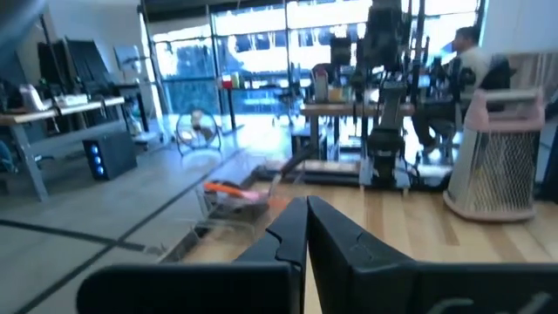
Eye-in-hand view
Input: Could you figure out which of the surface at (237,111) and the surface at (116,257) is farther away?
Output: The surface at (237,111).
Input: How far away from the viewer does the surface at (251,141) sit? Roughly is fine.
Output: 4.5m.
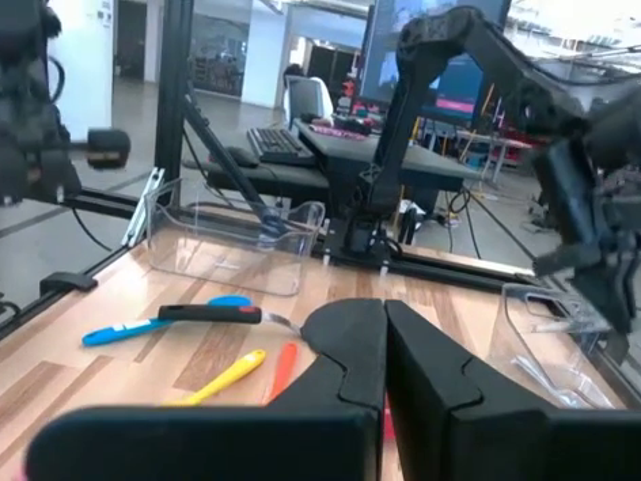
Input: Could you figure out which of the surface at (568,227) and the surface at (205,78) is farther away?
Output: The surface at (205,78).
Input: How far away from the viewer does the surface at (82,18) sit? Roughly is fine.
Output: 3.6m.
